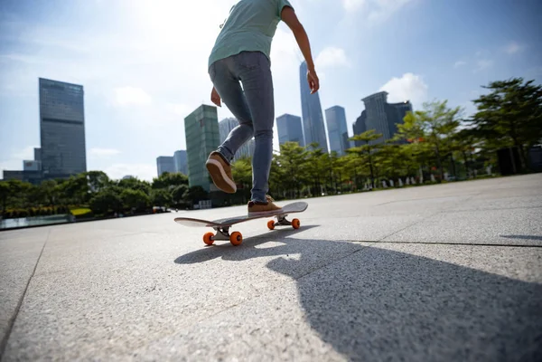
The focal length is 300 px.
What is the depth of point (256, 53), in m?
1.67
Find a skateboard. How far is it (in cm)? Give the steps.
Pixel: (232, 221)
Edges: (175, 222), (305, 209)
Size in pixels = sqrt((305 - 175)^2 + (222 - 209)^2) = 131 px
Real size: about 70.3 cm
Depth = focal length * real size / size in pixels = 300 * 70.3 / 131 = 161.0 cm
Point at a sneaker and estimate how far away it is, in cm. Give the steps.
Pixel: (220, 173)
Edges: (211, 152), (231, 193)
Size in pixels = sqrt((231 - 211)^2 + (193 - 152)^2) = 46 px
Real size: about 25.5 cm
Depth = focal length * real size / size in pixels = 300 * 25.5 / 46 = 166.3 cm
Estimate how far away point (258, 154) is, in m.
1.76
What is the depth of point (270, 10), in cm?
175.9
